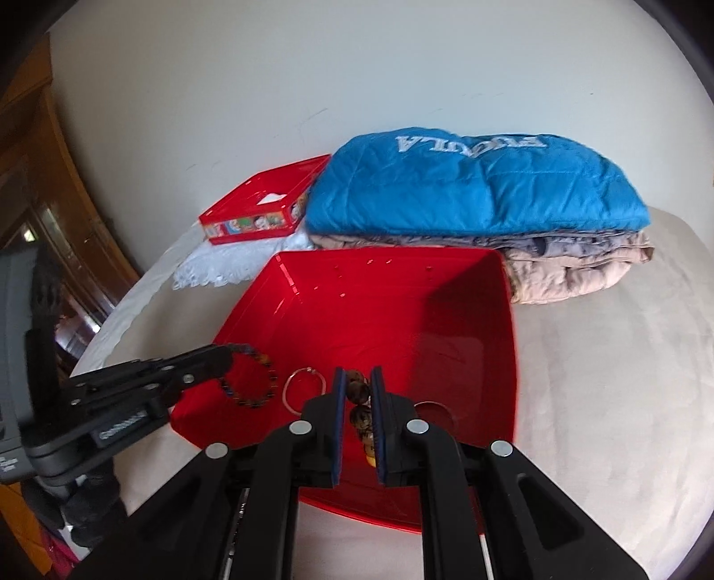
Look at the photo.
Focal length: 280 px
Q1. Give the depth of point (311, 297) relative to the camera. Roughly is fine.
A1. 344 mm

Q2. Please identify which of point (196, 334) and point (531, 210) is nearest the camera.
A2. point (531, 210)

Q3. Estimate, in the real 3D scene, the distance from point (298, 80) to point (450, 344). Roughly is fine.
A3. 592 mm

